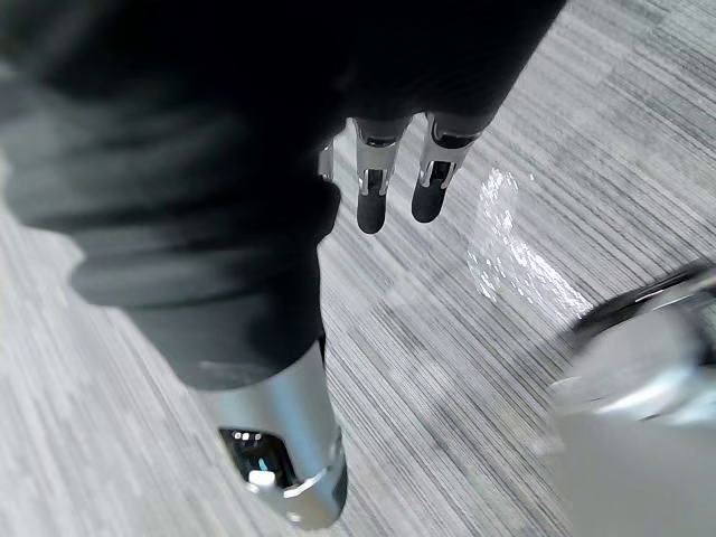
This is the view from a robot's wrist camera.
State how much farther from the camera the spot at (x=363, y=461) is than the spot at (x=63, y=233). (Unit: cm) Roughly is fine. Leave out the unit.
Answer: 51
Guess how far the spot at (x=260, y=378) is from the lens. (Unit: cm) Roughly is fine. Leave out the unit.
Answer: 7
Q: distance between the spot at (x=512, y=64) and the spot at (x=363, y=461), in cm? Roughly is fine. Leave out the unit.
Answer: 60
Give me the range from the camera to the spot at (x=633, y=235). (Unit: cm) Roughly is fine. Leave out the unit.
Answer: 45
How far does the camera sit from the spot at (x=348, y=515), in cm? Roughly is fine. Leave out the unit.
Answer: 57
